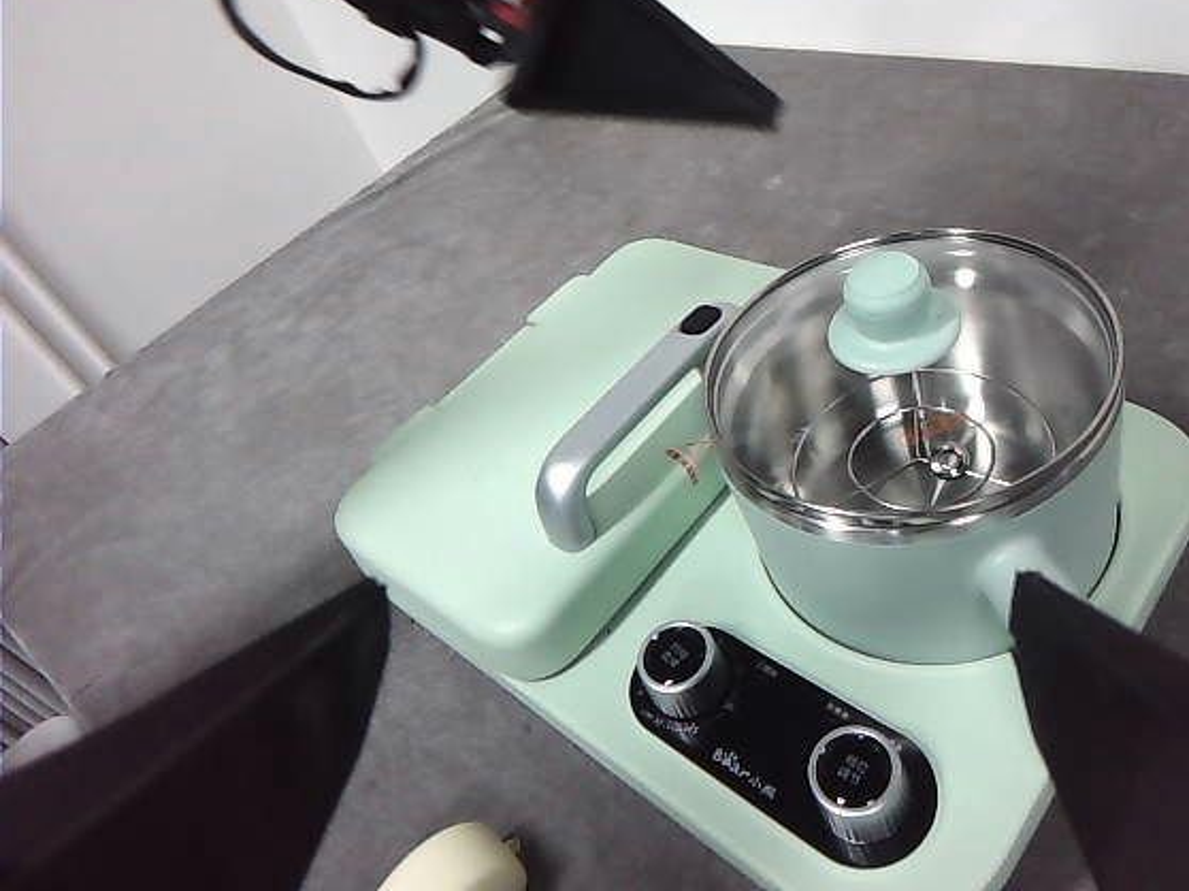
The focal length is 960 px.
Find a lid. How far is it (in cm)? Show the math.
Position in the image: (925, 378)
Edges: (708, 405), (1122, 356)
Span in pixels = sqrt((1122 - 708)^2 + (405 - 356)^2) = 417 px
Actual span ≈ 15.3 cm
Depth = focal length * actual span / span in pixels = 960 * 15.3 / 417 = 35.2 cm
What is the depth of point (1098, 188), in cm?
63.4
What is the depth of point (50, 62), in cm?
123.2
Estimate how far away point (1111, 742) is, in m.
0.097
